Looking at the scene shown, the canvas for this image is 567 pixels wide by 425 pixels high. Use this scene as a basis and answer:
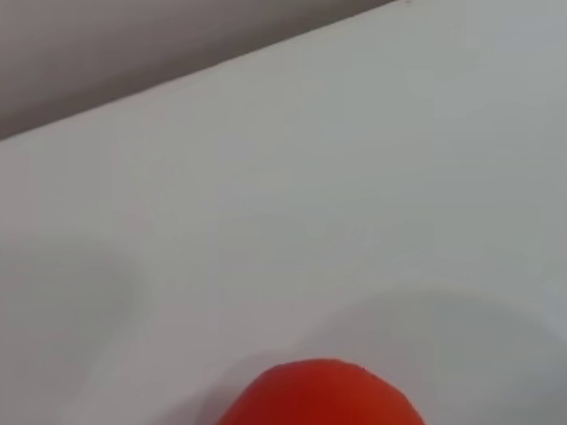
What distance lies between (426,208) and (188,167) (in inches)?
3.54

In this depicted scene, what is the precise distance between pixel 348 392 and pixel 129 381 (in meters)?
0.080

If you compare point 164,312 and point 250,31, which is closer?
point 164,312

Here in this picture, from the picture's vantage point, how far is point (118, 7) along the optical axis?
1.231 feet

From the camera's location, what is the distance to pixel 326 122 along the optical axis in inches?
15.43

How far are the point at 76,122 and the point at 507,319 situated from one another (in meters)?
0.169

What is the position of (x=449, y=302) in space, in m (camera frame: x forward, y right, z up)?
(0.367, 0.060, -0.032)

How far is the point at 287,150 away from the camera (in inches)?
15.03

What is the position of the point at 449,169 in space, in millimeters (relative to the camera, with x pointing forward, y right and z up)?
(394, 64, 17)

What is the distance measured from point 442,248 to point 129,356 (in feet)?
0.400

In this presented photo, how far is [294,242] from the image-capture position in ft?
1.194

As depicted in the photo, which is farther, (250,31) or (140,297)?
(250,31)

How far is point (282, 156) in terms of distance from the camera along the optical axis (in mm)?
380

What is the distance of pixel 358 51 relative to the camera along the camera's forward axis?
0.412m

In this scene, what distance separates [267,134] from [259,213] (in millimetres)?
34

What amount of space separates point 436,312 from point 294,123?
89 mm

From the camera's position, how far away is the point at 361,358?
349 mm

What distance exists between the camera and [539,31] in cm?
43.9

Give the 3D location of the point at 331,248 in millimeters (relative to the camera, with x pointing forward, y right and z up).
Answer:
(366, 17, -13)

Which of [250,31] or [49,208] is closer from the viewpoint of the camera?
[49,208]

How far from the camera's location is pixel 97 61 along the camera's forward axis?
0.396m
